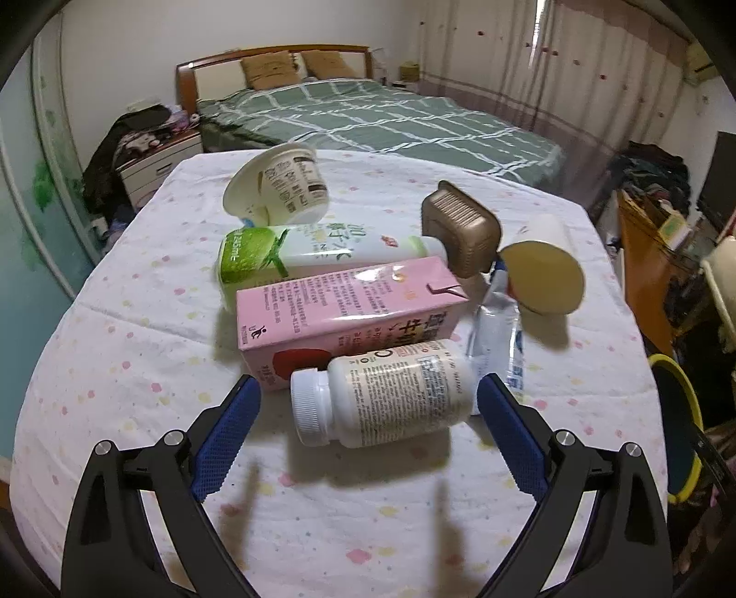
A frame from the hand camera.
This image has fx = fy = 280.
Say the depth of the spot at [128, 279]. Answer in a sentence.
Its depth is about 0.207 m.
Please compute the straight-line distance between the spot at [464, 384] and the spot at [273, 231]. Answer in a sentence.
I'd say 0.142 m.
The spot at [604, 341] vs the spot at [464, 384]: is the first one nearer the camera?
no
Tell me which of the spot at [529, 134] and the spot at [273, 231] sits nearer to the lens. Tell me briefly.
Going with the spot at [273, 231].
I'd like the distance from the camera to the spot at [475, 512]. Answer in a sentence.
It's about 0.116 m away.
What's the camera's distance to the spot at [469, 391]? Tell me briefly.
0.123 m.
